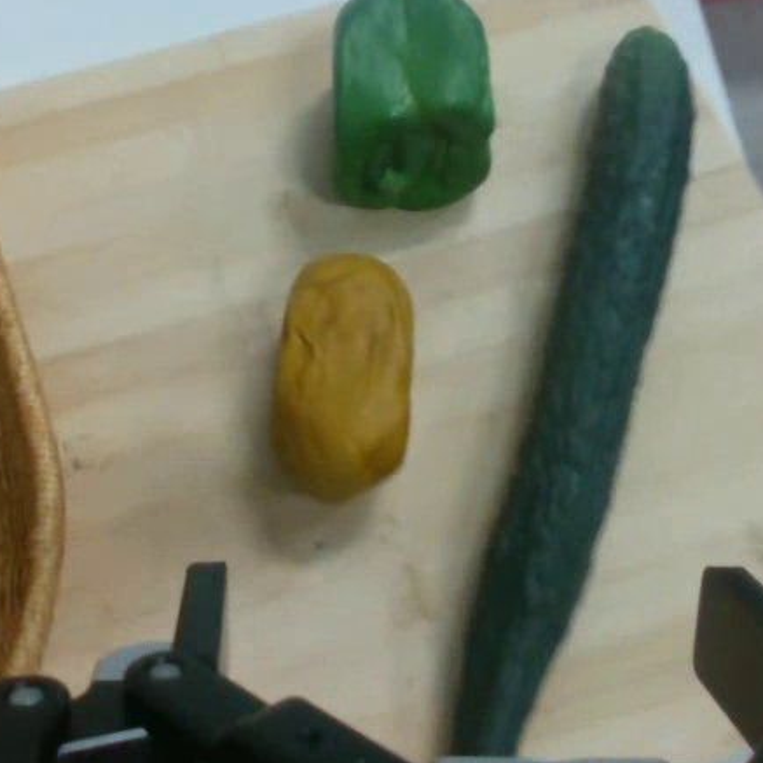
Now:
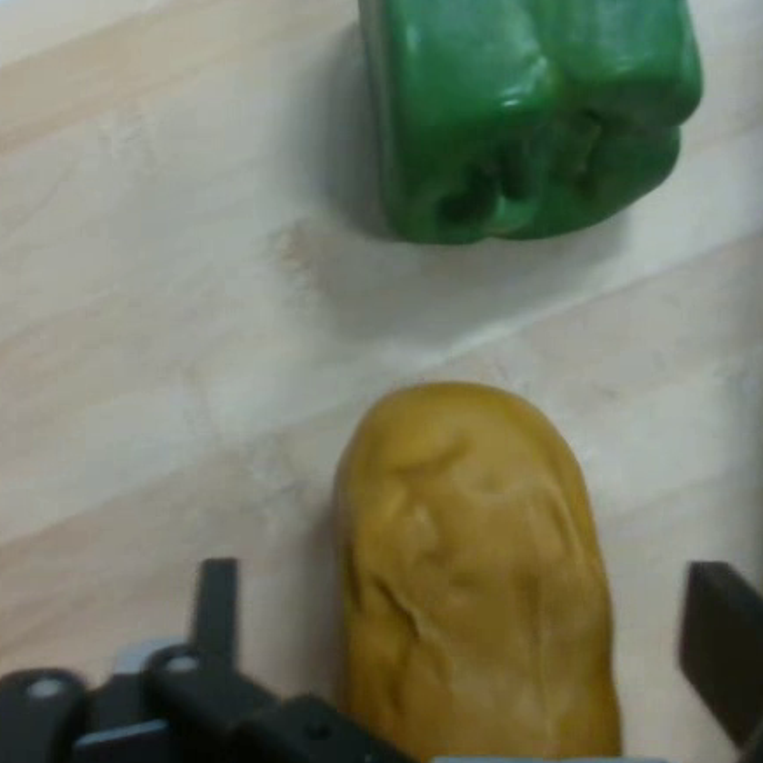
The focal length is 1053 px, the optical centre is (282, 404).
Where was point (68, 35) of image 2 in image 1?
[166, 80]
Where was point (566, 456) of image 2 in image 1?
[403, 292]
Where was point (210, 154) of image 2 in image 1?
[240, 150]
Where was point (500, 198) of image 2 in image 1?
[389, 168]
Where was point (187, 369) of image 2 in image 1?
[213, 262]
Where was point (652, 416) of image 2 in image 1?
[471, 308]
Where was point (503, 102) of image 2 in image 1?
[390, 113]
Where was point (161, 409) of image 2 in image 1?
[196, 281]
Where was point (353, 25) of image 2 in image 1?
[331, 89]
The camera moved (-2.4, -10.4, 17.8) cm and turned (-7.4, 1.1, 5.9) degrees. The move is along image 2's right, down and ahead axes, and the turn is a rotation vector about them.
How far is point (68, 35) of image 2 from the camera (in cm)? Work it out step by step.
Same point in image 1: (166, 80)
Lens distortion: small
Without the rotation = (166, 80) rotated by (7.4, -1.1, -5.9) degrees = (98, -61)
Shift in y = -61 - 35 = -96 px
Pixels from centre = -61 - 404 = -465 px
Depth = (focal length * move down - pixels from centre * move ahead) / shift = (1053 * (-10.4) - (-465) * 17.8) / (-96) = (-10951.2 - (-8277)) / (-96) = -2674.2 / (-96) = 27.9 cm
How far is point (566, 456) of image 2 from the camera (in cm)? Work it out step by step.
Same point in image 1: (403, 292)
Lens distortion: small
Without the rotation = (403, 292) rotated by (7.4, -1.1, -5.9) degrees = (366, 141)
Shift in y = 141 - 456 = -315 px
Pixels from centre = 141 - 404 = -263 px
Depth = (focal length * move down - pixels from centre * move ahead) / shift = (1053 * (-10.4) - (-263) * 17.8) / (-315) = (-10951.2 - (-4681.4)) / (-315) = -6269.8 / (-315) = 19.9 cm
